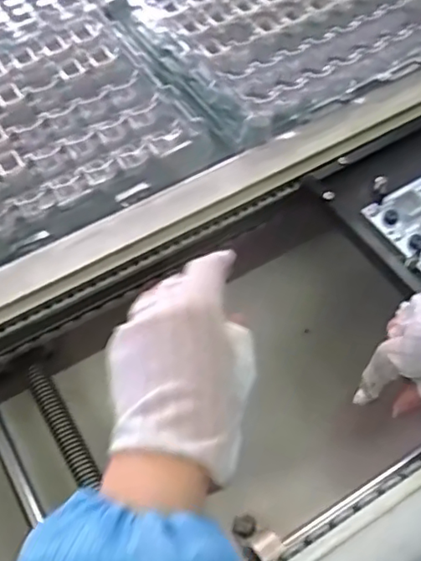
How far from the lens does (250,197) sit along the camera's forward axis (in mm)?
497

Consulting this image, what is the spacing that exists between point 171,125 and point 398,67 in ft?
0.70

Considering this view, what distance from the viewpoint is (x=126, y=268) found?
468 millimetres

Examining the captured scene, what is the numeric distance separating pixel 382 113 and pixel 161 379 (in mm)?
360

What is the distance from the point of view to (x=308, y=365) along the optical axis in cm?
59.4

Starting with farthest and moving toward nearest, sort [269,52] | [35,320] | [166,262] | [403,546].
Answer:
[269,52], [166,262], [35,320], [403,546]

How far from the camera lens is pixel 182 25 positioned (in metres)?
0.56

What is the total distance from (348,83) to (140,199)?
21.1 centimetres

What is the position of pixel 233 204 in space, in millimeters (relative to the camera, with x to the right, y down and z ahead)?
(19, -63, 493)

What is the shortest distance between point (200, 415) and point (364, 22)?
44.3 centimetres

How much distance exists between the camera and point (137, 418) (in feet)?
0.98

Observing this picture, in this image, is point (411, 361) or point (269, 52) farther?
point (269, 52)

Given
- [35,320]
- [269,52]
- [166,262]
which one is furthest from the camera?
[269,52]

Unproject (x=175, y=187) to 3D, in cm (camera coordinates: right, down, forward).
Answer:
(-3.0, -7.7, 49.8)

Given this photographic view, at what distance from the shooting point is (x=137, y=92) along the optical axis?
1.712 feet

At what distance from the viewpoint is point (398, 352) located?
1.229 feet

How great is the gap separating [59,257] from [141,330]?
162 millimetres

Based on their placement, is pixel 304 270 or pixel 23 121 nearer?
pixel 23 121

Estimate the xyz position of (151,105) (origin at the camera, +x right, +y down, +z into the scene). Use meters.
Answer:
(-0.051, -0.148, 0.507)

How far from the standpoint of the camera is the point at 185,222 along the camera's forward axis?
1.581 feet

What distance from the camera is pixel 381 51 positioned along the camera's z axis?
21.68 inches

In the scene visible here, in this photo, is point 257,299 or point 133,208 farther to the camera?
point 257,299

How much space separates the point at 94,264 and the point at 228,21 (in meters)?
0.27
